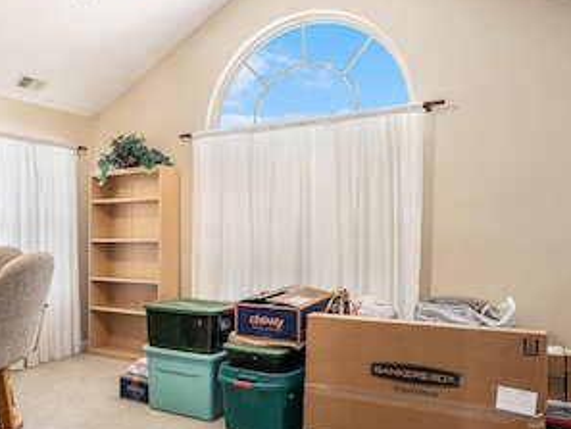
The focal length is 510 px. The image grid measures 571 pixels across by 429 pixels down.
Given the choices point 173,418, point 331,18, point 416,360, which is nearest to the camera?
point 416,360

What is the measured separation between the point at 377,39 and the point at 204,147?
5.26 feet

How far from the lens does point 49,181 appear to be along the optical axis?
14.5ft

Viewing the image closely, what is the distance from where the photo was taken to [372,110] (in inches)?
150

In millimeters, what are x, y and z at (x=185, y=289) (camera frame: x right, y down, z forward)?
(-931, 685, 4498)

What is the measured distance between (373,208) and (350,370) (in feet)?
4.60

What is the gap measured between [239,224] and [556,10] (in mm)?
2527

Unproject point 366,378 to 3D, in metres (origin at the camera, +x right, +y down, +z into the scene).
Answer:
(0.38, 0.83, 2.64)

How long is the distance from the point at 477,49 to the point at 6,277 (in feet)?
10.5

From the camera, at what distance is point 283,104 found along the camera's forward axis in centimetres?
432

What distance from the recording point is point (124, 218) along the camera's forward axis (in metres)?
4.76

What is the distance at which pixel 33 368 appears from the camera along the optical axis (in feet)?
13.2

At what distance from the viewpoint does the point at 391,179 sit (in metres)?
3.74

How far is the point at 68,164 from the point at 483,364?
152 inches

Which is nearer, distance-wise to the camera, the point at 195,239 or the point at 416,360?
the point at 416,360

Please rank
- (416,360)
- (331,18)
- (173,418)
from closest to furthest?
(416,360) → (173,418) → (331,18)

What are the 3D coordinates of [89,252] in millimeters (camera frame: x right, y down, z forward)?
(-1947, 381, 4751)

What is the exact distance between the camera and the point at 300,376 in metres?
2.94

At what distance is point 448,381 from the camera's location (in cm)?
250

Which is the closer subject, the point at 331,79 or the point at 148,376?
the point at 148,376

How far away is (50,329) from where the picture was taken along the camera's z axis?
170 inches

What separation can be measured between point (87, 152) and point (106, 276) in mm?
1292

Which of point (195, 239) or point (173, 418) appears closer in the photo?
point (173, 418)
